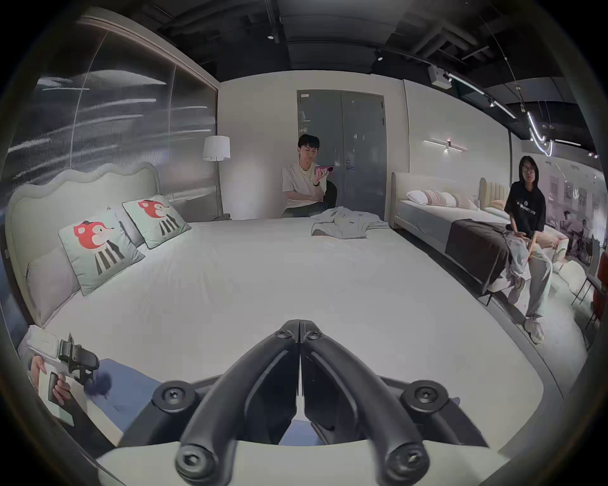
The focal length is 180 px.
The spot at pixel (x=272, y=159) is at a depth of 2.632 m.
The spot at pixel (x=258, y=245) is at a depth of 0.832 m.
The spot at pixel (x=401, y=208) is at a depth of 2.529 m.
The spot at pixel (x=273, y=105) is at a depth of 2.315 m.
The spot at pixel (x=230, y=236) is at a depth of 0.974 m.
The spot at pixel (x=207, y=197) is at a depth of 2.379 m.
